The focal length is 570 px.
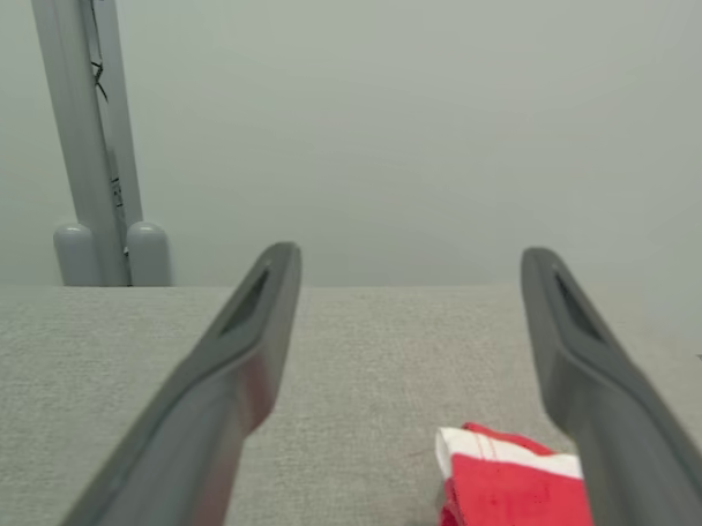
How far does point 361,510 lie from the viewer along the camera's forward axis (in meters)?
0.231

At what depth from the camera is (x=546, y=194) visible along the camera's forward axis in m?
0.622

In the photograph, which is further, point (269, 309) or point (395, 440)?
point (395, 440)

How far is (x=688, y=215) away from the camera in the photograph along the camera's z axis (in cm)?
64.4

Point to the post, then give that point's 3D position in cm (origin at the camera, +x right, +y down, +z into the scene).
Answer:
(71, 54), at (-25.2, -19.0, 53.1)

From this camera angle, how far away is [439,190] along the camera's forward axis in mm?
617

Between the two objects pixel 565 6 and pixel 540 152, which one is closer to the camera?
pixel 565 6

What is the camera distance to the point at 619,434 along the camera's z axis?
69 mm

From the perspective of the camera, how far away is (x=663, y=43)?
0.529m

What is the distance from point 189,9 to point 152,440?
51.9cm

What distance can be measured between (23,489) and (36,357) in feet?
0.271

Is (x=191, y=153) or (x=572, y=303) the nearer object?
(x=572, y=303)

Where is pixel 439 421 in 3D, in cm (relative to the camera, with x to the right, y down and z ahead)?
(4.2, 7.5, 27.2)

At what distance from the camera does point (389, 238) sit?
2.130 feet

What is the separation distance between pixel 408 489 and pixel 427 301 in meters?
0.148

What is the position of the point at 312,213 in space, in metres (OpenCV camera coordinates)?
(-0.041, -0.055, 0.630)

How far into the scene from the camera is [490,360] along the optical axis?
1.027ft

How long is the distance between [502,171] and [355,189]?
0.535 feet
